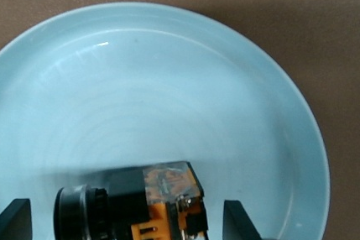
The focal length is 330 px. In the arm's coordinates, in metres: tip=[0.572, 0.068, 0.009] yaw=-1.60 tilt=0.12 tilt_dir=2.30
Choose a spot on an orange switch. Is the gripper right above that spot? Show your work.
Orange switch: at (136, 212)
Spot straight below the gripper: (127, 217)
Offset right in the image: about 0.009 m
Offset up in the image: about 0.014 m
Image right, in the arm's axes = (cos(yaw), sin(yaw)) = (cos(-1.60), sin(-1.60)) = (-0.029, -1.000)
Image up, in the arm's axes = (-sin(yaw), cos(yaw)) = (1.000, -0.029)
Move = offset right * image right + offset up * image up = 0.009 * (-0.029, -1.000) + 0.014 * (1.000, -0.029) = (0.014, -0.009) m
New position = tip + move = (0.572, 0.068) + (0.014, -0.009) = (0.586, 0.059) m
Length of the move = sqrt(0.014^2 + (-0.009)^2) = 0.017 m
Lined up (within 0.02 m)? 0.017 < 0.02, so yes
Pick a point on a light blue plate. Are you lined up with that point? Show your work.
Light blue plate: at (128, 74)
Spot straight below the gripper: (127, 217)
Offset right in the image: about 0.002 m
Offset up in the image: about 0.072 m
Image right, in the arm's axes = (cos(yaw), sin(yaw)) = (cos(-1.60), sin(-1.60)) = (-0.029, -1.000)
Image up, in the arm's axes = (-sin(yaw), cos(yaw)) = (1.000, -0.029)
Move = offset right * image right + offset up * image up = 0.002 * (-0.029, -1.000) + 0.072 * (1.000, -0.029) = (0.072, -0.004) m
New position = tip + move = (0.572, 0.068) + (0.072, -0.004) = (0.644, 0.064) m
Length of the move = sqrt(0.072^2 + (-0.004)^2) = 0.072 m
Lined up (within 0.02 m)? 0.072 >= 0.02, so no
